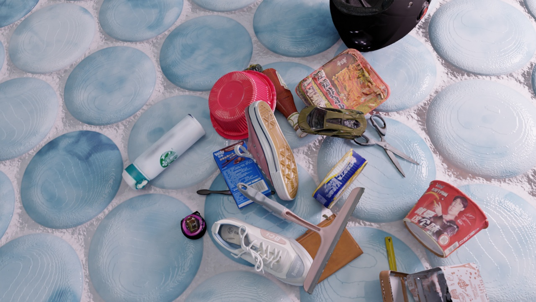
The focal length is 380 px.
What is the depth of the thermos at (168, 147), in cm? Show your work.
Edge pixels: (127, 183), (199, 122)
True span across the line of sight ≈ 23.4 cm
Span in pixels = √((199 − 127)² + (183 − 122)²) = 94 px
Distance = focal length × true span ÷ span in pixels = 380 × 23.4 ÷ 94 = 94.6 cm
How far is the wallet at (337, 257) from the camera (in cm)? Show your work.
Edge pixels: (318, 281), (362, 251)
True span across the line of sight ≈ 11.7 cm
Span in pixels = √((362 − 318)² + (281 − 251)²) = 53 px
Distance = focal length × true span ÷ span in pixels = 380 × 11.7 ÷ 53 = 83.9 cm
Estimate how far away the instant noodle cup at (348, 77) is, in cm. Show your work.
Edge pixels: (306, 105), (366, 60)
True span across the line of sight ≈ 18.6 cm
Span in pixels = √((366 − 306)² + (105 − 60)²) = 75 px
Distance = focal length × true span ÷ span in pixels = 380 × 18.6 ÷ 75 = 94.2 cm
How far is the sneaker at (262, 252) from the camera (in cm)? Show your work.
Edge pixels: (211, 228), (309, 269)
True span across the line of sight ≈ 22.4 cm
Span in pixels = √((309 − 211)² + (269 − 228)²) = 106 px
Distance = focal length × true span ÷ span in pixels = 380 × 22.4 ÷ 106 = 80.3 cm
